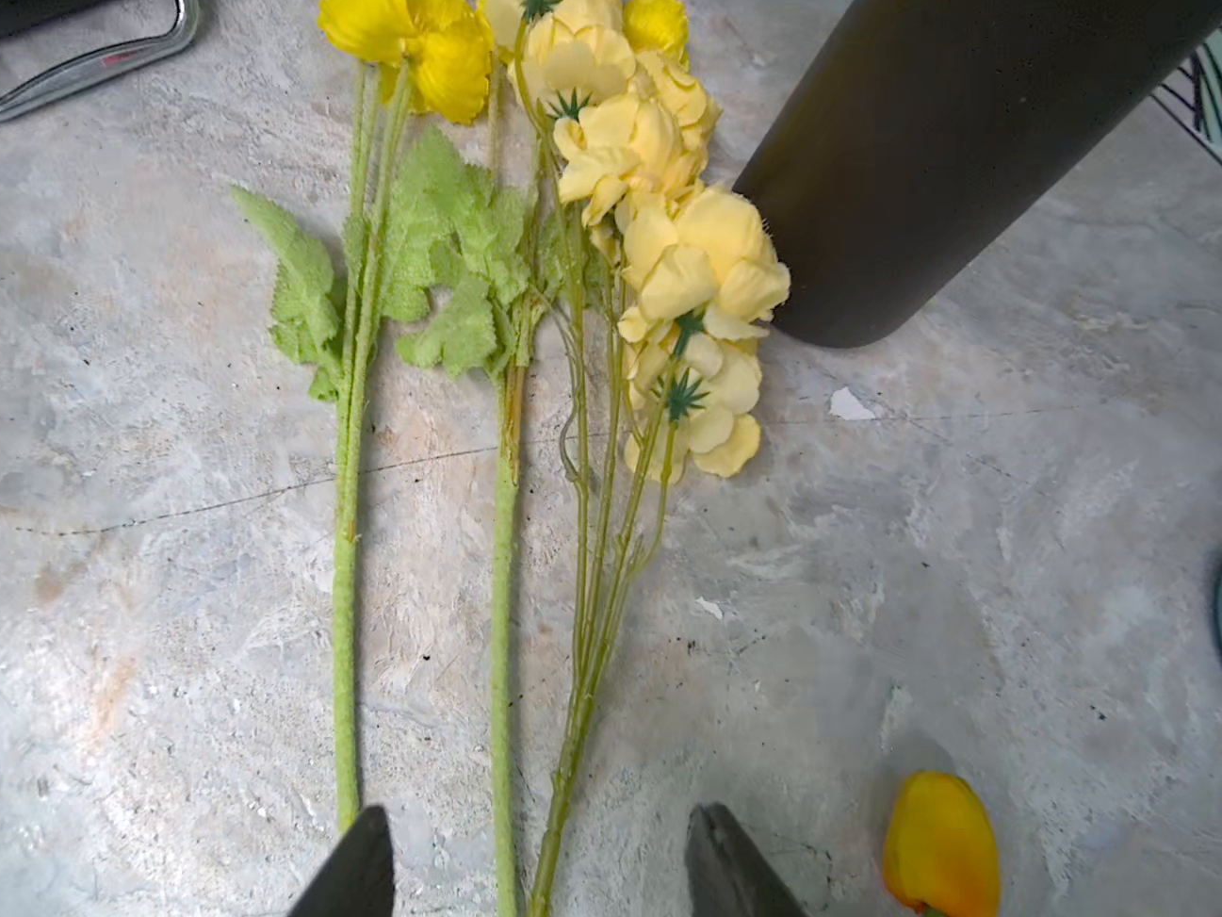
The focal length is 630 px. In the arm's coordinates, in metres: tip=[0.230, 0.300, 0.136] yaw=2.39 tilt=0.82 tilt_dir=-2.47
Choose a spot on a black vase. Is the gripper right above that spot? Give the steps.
Black vase: at (982, 118)
Where the gripper would land: (469, 775)
Error right in the picture ≈ 0.140 m
Error up in the picture ≈ 0.180 m
Picture right, in the arm's axes = (cos(yaw), sin(yaw)) = (cos(2.39), sin(2.39)) = (-0.731, 0.683)
Picture up, in the arm's axes = (-sin(yaw), cos(yaw)) = (-0.683, -0.731)
Move = error right × picture right + error up × picture up = 0.140 × (-0.731, 0.683) + 0.180 × (-0.683, -0.731) = (-0.225, -0.036) m
New position = tip + move = (0.230, 0.300) + (-0.225, -0.036) = (0.005, 0.264) m
Distance to move = √((-0.225)² + (-0.036)²) = 0.228 m
Lined up (within 0.02 m)? 0.228 ≥ 0.02, so no
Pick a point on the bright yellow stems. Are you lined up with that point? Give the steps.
Bright yellow stems: at (412, 28)
Where the gripper would land: (469, 775)
Error right in the picture ≈ -0.039 m
Error up in the picture ≈ 0.274 m
Picture right, in the arm's axes = (cos(yaw), sin(yaw)) = (cos(2.39), sin(2.39)) = (-0.731, 0.683)
Picture up, in the arm's axes = (-sin(yaw), cos(yaw)) = (-0.683, -0.731)
Move = error right × picture right + error up × picture up = -0.039 × (-0.731, 0.683) + 0.274 × (-0.683, -0.731) = (-0.159, -0.227) m
New position = tip + move = (0.230, 0.300) + (-0.159, -0.227) = (0.071, 0.073) m
Distance to move = √((-0.159)² + (-0.227)²) = 0.277 m
Lined up (within 0.02 m)? 0.277 ≥ 0.02, so no
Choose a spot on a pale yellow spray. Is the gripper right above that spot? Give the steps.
Pale yellow spray: at (676, 254)
Where the gripper would land: (469, 775)
Error right in the picture ≈ 0.062 m
Error up in the picture ≈ 0.162 m
Picture right, in the arm's axes = (cos(yaw), sin(yaw)) = (cos(2.39), sin(2.39)) = (-0.731, 0.683)
Picture up, in the arm's axes = (-sin(yaw), cos(yaw)) = (-0.683, -0.731)
Move = error right × picture right + error up × picture up = 0.062 × (-0.731, 0.683) + 0.162 × (-0.683, -0.731) = (-0.156, -0.076) m
New position = tip + move = (0.230, 0.300) + (-0.156, -0.076) = (0.074, 0.224) m
Distance to move = √((-0.156)² + (-0.076)²) = 0.174 m
Lined up (within 0.02 m)? 0.174 ≥ 0.02, so no
